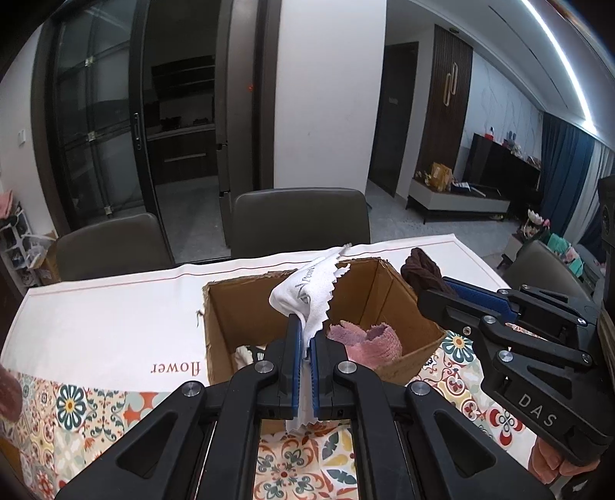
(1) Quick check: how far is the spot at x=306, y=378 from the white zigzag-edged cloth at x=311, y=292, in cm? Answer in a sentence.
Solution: Taking depth into account, the spot at x=306, y=378 and the white zigzag-edged cloth at x=311, y=292 are 4 cm apart.
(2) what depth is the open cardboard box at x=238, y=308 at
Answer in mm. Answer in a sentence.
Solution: Measured from the camera, the open cardboard box at x=238, y=308 is 283 mm away.
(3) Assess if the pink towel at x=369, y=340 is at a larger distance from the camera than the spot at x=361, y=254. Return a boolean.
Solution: false
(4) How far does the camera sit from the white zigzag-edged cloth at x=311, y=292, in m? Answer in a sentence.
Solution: The distance from the camera to the white zigzag-edged cloth at x=311, y=292 is 0.11 m.
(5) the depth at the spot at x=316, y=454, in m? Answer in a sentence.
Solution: The distance between the lens and the spot at x=316, y=454 is 0.23 m.
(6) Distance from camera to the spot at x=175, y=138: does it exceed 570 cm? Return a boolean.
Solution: false
